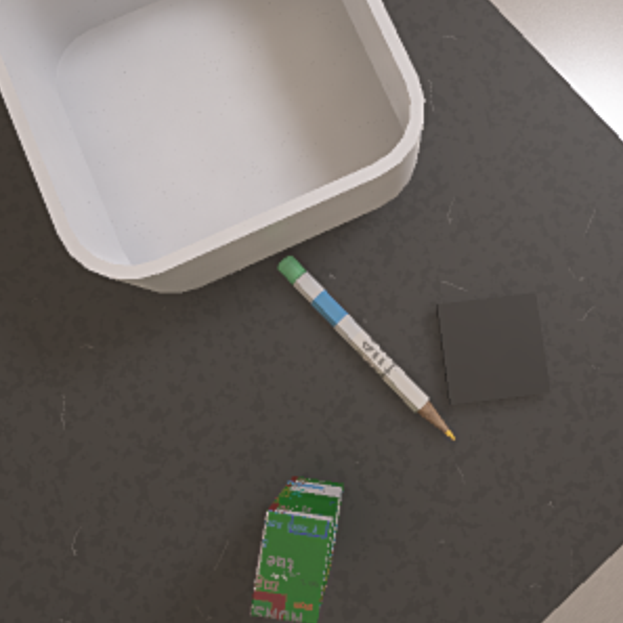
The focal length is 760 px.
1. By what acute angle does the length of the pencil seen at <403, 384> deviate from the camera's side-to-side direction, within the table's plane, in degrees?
46 deg
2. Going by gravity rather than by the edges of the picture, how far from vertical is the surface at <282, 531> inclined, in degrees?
90 deg
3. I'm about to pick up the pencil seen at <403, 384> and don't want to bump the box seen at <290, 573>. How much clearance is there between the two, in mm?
50 millimeters
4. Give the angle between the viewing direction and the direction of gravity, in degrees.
6 deg
